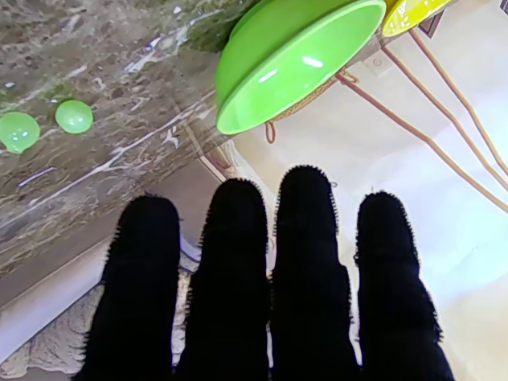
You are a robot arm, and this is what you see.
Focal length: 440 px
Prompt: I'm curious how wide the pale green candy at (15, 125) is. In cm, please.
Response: 1.9 cm

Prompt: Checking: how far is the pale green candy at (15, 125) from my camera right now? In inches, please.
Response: 9.0 in

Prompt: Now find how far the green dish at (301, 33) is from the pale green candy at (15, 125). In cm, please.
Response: 16.5 cm

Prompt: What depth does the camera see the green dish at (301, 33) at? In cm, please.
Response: 25.9 cm

